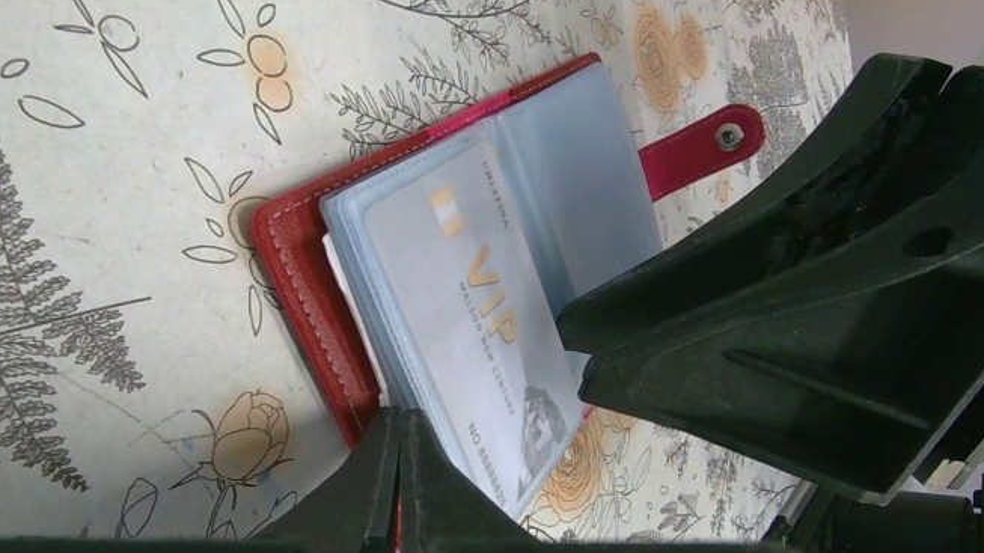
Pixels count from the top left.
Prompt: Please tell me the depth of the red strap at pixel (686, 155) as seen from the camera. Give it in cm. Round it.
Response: The distance from the camera to the red strap at pixel (686, 155) is 22 centimeters.

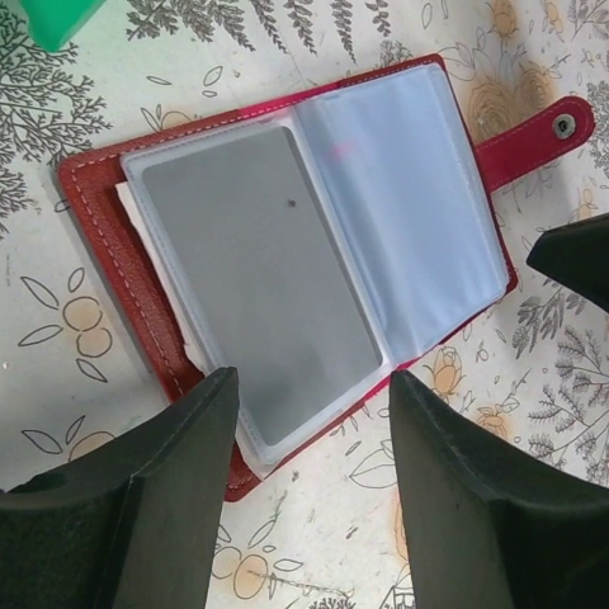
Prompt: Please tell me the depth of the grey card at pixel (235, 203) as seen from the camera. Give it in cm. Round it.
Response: The distance from the camera to the grey card at pixel (235, 203) is 16 centimeters.

